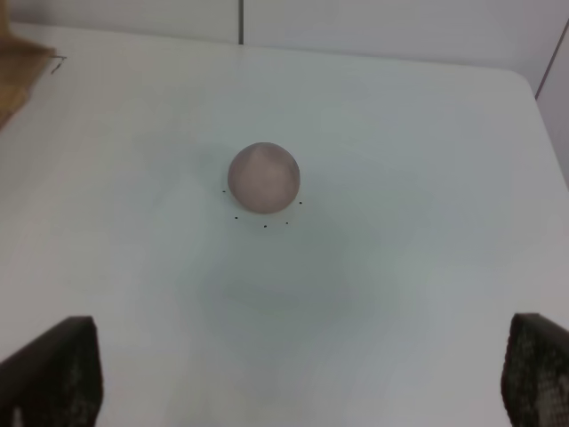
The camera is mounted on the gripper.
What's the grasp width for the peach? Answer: Somewhere near 6.4cm.
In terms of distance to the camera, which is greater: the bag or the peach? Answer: The bag is further.
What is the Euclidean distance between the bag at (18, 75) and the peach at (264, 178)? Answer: roughly 32.3cm
